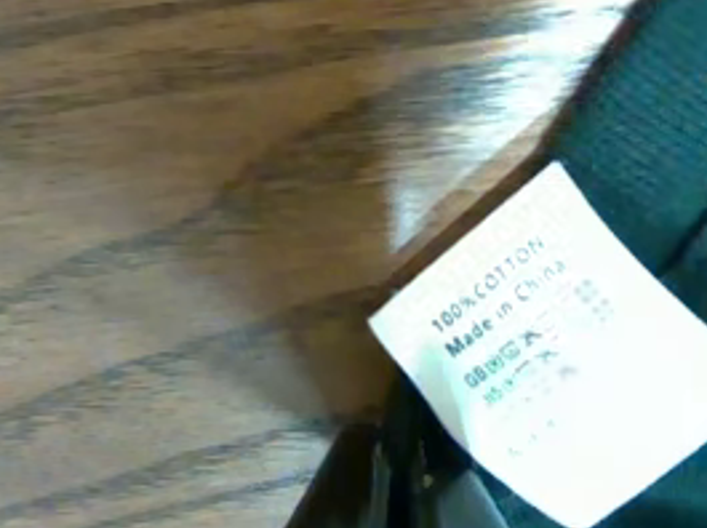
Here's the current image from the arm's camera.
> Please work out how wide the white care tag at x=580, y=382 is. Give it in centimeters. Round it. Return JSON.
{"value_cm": 3}
